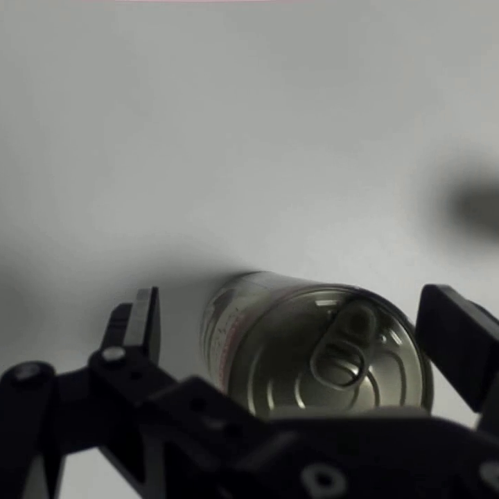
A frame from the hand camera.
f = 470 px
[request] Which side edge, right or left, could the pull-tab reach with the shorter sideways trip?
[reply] right
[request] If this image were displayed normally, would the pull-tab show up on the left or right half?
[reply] right
